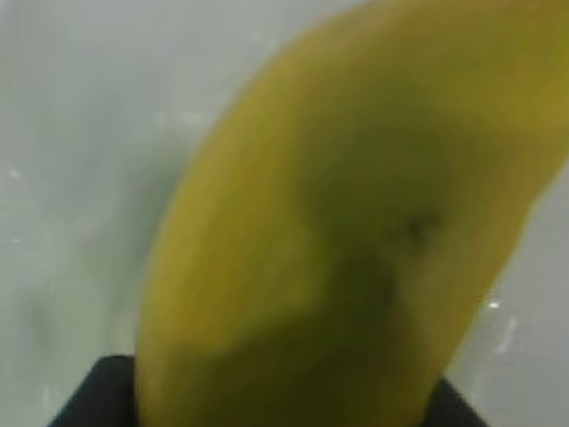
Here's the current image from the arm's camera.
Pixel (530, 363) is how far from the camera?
9.4 inches, roughly.
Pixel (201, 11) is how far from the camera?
7.9 inches, roughly.
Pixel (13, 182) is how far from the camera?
7.7 inches, roughly.
